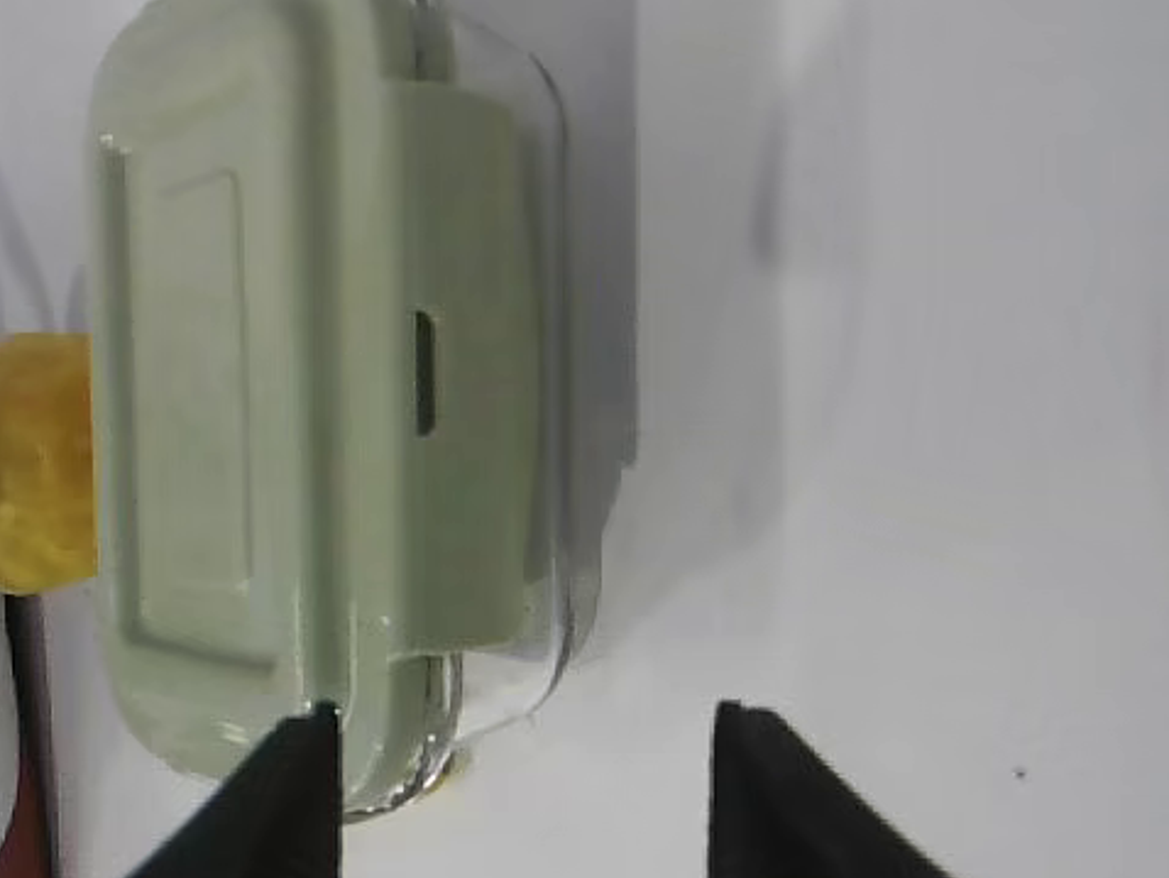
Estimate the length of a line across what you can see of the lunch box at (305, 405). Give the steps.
Real span ≈ 9.1 cm
Opposite edges: (96, 405), (566, 405)
Apparent span = 566 − 96 = 470 px
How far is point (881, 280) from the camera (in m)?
0.181
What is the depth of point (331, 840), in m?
0.111
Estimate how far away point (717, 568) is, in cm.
20.6
